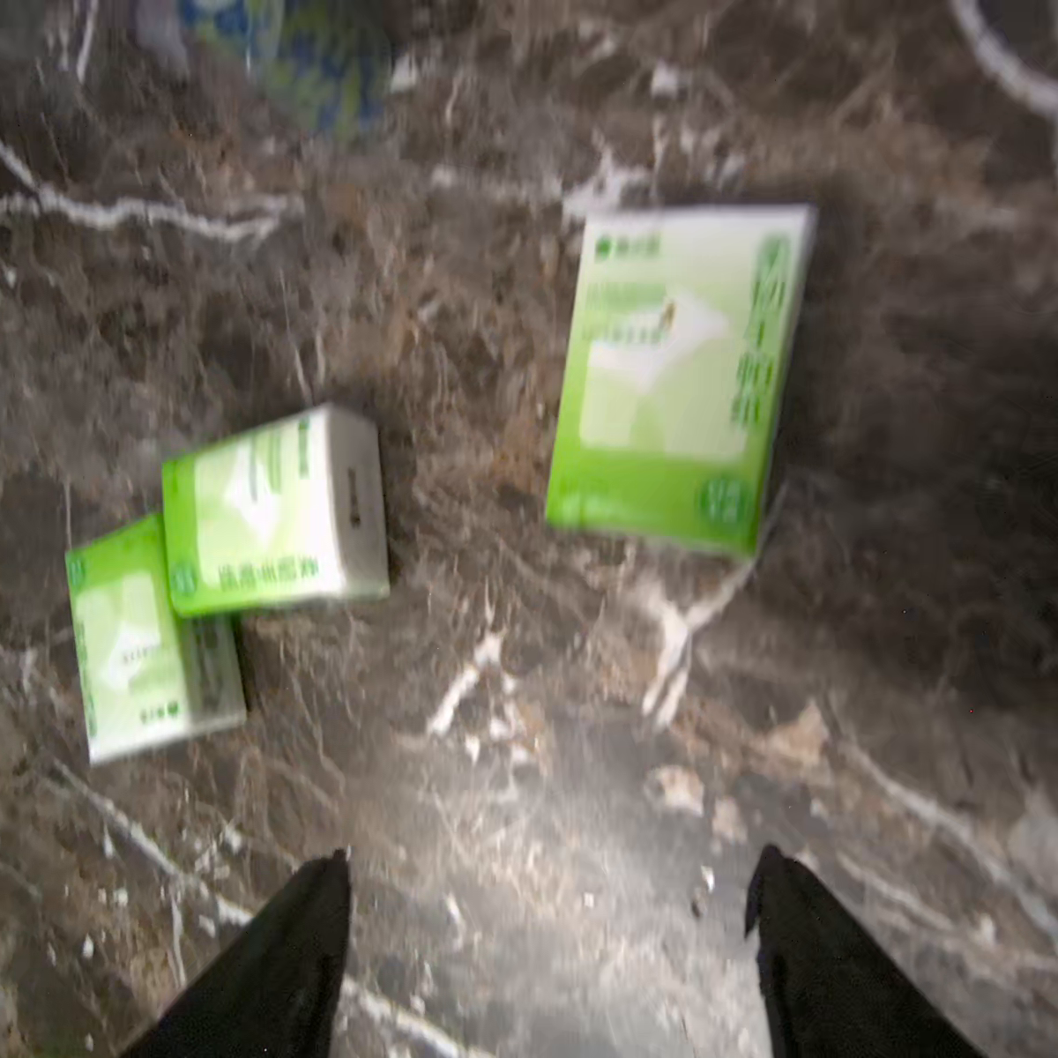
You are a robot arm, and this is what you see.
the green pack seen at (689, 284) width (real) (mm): 50
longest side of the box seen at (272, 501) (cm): 7.4
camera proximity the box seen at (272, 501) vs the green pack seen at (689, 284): green pack
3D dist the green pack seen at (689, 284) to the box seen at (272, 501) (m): 0.131
